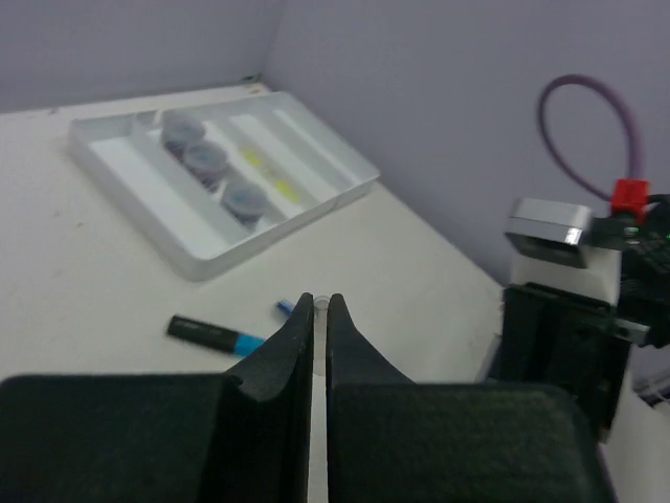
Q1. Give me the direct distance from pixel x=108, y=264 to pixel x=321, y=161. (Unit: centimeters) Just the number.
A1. 41.2

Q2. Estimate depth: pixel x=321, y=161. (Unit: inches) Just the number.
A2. 29.3

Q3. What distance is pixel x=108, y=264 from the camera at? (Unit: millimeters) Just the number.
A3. 449

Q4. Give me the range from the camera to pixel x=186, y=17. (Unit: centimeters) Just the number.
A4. 67.8

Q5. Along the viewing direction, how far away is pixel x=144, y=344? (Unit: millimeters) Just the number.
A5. 410

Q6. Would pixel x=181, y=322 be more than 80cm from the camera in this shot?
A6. No.

